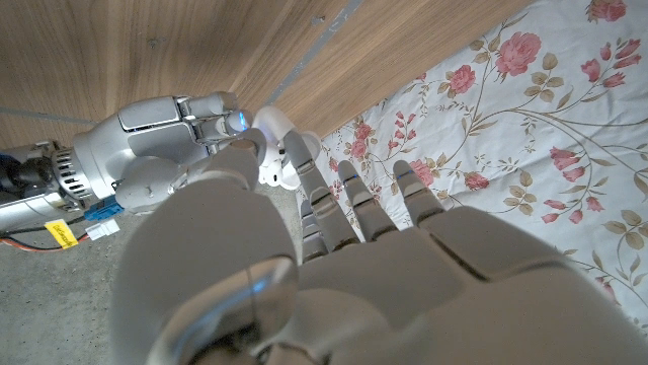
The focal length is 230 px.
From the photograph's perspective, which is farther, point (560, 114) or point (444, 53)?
point (444, 53)

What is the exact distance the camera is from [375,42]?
39.6 cm

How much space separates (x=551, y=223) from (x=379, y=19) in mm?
424

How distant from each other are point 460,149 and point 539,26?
0.21 m

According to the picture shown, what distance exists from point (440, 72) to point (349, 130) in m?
0.27

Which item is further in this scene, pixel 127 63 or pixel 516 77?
pixel 516 77

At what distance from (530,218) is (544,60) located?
247 mm

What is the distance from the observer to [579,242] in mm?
358

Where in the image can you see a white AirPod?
[269,166]

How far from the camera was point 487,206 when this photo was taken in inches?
17.52

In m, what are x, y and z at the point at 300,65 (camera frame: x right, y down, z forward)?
(-0.034, -0.206, 0.413)

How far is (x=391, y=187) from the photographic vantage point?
0.60 meters

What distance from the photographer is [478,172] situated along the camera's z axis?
45.6cm

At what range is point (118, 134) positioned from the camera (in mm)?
199

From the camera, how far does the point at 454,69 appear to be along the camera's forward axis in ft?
1.56

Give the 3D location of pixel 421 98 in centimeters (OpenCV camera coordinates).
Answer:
(24.2, -19.2, 52.8)

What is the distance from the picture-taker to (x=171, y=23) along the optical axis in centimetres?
29.7

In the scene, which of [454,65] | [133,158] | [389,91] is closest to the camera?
[133,158]
